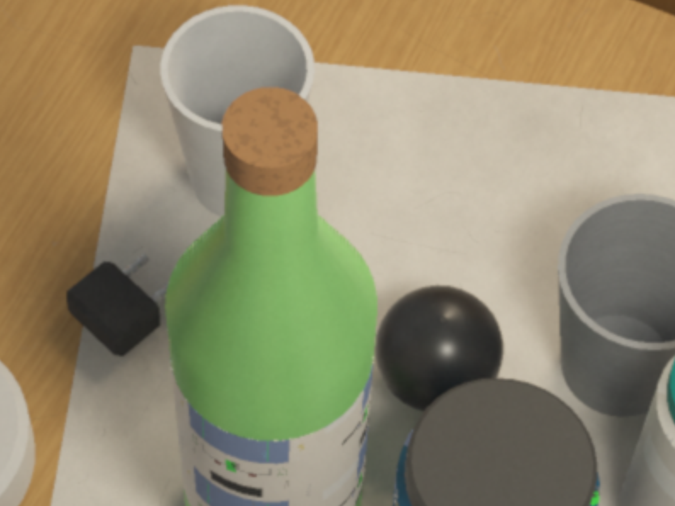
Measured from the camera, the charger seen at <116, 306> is 94.3 cm away.
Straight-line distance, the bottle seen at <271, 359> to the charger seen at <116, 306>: 22.9 cm.
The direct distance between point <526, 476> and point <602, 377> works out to 10.2 cm.
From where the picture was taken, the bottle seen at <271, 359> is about 72.8 cm away.
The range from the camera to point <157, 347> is 95.5 cm.
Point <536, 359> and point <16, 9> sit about 31.4 cm from each other.
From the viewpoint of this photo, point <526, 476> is 81.7 cm away.
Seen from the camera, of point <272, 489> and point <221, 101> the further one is point <221, 101>.
